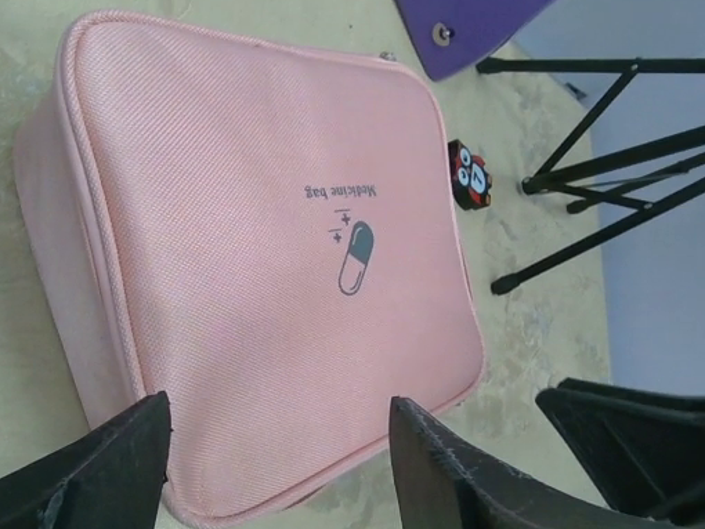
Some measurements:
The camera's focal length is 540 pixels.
the pink medicine kit width (centimeters): 24.5
deeper object, the two-tone pill logo vs the pink medicine kit: two-tone pill logo
